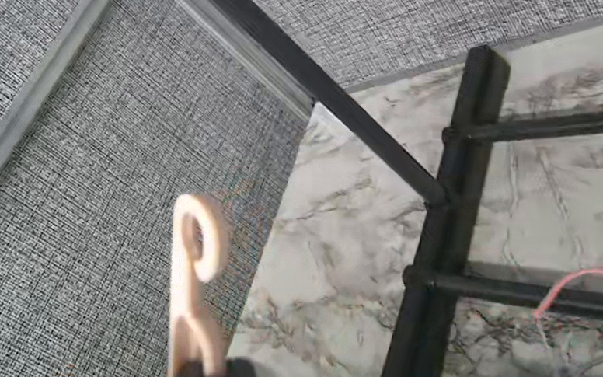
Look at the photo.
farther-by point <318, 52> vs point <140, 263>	10.9 cm
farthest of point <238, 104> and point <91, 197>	point <238, 104>
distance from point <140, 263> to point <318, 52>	41.1 cm
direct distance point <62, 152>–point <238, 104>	31.0 cm
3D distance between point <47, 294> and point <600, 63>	67.5 cm
